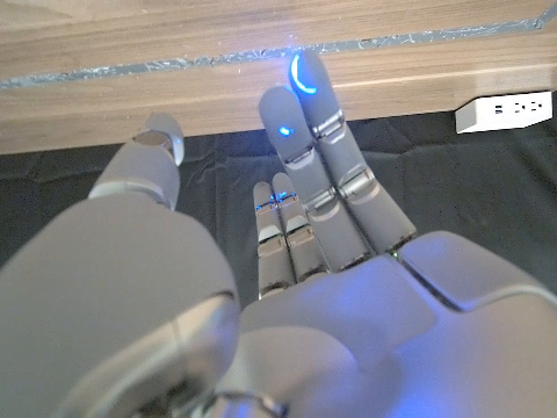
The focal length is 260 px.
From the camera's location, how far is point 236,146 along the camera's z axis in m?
0.559

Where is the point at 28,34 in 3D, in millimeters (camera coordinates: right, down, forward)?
(-211, -137, 252)

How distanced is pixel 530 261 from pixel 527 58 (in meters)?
0.351

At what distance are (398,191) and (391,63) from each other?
26.0 centimetres

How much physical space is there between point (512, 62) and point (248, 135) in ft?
1.455

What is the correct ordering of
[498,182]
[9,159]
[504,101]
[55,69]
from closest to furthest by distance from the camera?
[55,69], [504,101], [498,182], [9,159]

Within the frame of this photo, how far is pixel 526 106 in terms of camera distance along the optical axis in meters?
0.421

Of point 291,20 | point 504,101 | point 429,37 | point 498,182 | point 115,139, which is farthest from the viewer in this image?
point 115,139

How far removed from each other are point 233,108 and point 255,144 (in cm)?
12.1

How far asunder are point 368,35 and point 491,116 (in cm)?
33.9

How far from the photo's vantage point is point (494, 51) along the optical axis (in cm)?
29.4

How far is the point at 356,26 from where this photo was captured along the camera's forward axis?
0.247 metres

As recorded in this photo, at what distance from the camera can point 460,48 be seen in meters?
0.286

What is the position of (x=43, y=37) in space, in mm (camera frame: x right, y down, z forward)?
(-204, -138, 257)

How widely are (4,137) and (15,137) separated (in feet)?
0.050

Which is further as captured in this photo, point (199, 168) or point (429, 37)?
point (199, 168)

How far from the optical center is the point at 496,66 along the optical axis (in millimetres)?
332

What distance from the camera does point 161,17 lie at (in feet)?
0.767

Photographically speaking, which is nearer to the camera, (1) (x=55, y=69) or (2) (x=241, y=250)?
(1) (x=55, y=69)

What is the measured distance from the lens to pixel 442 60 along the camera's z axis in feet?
1.026

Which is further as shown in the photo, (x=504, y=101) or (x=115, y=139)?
(x=115, y=139)

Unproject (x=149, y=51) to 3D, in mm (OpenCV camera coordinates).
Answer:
(-127, -144, 279)

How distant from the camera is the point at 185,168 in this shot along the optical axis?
57.5 centimetres
